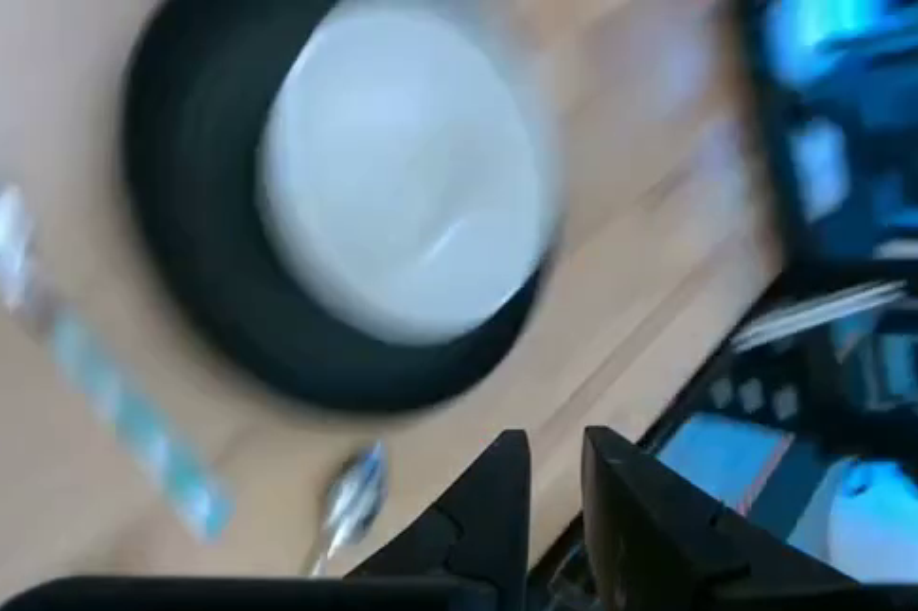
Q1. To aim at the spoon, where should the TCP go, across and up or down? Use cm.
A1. 8.8 cm to the left, 15.3 cm down

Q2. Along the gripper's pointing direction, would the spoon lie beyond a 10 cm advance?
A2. yes

